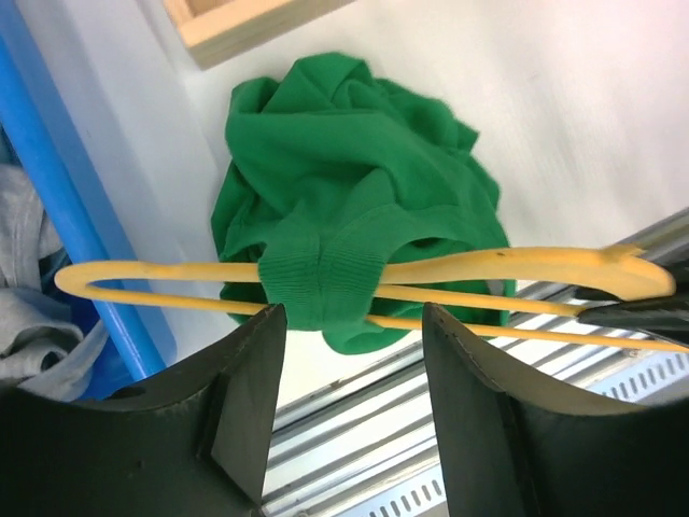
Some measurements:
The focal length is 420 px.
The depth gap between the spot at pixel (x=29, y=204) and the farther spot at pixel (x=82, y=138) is 5.5 cm.
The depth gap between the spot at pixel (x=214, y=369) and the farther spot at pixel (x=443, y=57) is 26.6 cm.
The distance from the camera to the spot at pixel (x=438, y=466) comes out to 39.8 cm.
